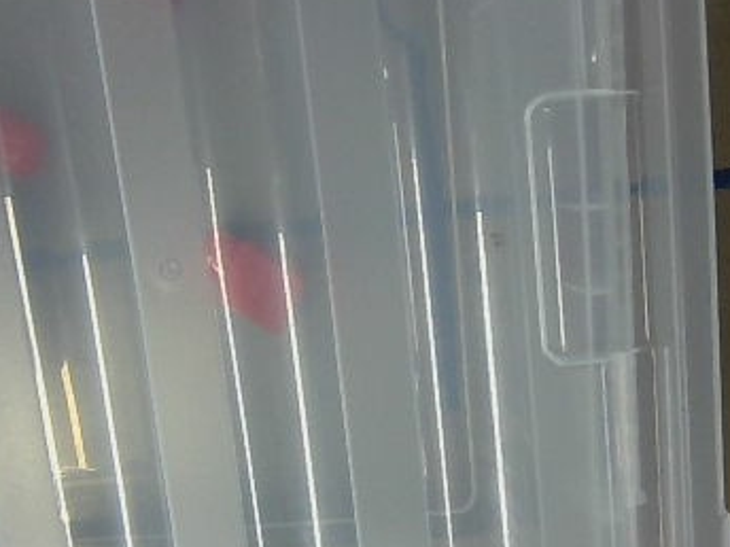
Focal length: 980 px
<question>Tell me the distance from the viewpoint to the spot at pixel (81, 119).</question>
<answer>34.2 cm</answer>
<question>Quick sanity check: the spot at pixel (179, 278) more than 10 cm out from the camera? Reply YES or NO.</question>
<answer>YES</answer>
<question>how far away is the spot at pixel (370, 499) from the spot at pixel (115, 126)</question>
<answer>15.8 cm</answer>
